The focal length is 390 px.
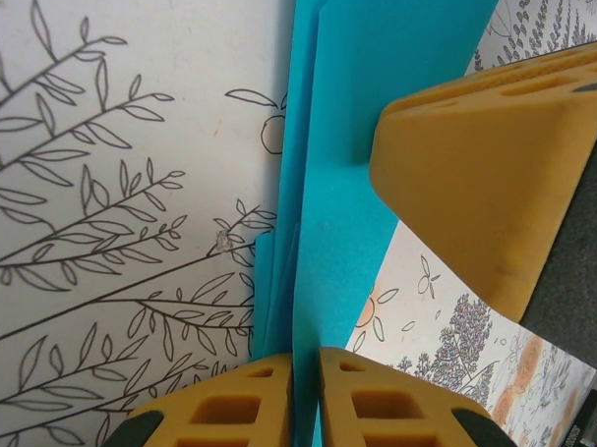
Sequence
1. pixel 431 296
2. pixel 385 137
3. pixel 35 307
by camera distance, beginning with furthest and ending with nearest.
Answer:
1. pixel 431 296
2. pixel 385 137
3. pixel 35 307

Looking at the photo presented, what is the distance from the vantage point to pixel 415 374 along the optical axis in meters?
0.140

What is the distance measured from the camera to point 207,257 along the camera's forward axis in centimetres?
7.5

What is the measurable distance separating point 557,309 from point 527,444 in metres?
0.288

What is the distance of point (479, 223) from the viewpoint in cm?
6.2

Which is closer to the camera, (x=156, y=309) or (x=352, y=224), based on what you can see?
(x=156, y=309)

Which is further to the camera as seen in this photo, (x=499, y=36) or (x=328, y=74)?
(x=499, y=36)

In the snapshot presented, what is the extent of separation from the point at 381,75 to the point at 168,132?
0.050 meters

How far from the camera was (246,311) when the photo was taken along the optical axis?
3.28 inches

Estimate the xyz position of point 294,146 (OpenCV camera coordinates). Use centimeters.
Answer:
(-0.1, -1.6, 8.1)

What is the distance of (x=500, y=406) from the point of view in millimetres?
215

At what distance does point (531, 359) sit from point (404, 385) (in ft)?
0.720

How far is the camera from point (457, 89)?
0.253 feet

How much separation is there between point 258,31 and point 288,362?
0.068 m

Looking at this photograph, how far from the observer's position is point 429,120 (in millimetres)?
67

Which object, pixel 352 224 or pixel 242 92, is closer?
pixel 242 92

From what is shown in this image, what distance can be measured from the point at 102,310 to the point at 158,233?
0.016m

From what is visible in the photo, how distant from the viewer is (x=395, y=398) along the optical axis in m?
0.071

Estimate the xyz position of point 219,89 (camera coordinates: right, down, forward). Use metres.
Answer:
(-0.014, -0.024, 0.070)

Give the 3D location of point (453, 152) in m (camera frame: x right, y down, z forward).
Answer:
(0.026, -0.012, 0.064)

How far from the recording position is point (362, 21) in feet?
0.268

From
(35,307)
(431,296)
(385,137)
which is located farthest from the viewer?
(431,296)
